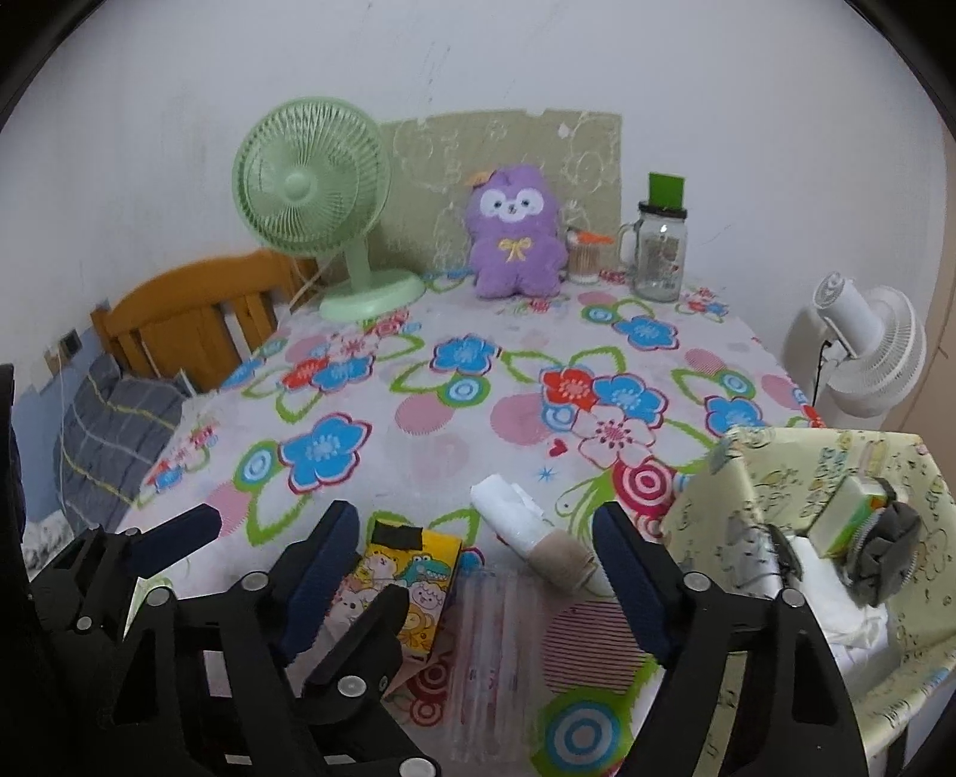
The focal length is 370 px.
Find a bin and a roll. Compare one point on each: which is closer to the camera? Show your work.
Bin: pixel (717, 538), depth ≈ 12.3 cm
Roll: pixel (526, 532), depth ≈ 20.0 cm
Comparison: 12.3 < 20.0
Closer to the camera: bin
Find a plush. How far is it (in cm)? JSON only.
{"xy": [514, 239], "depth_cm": 46.3}
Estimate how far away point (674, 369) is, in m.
0.343
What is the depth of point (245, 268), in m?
0.602
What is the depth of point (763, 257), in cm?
50.7
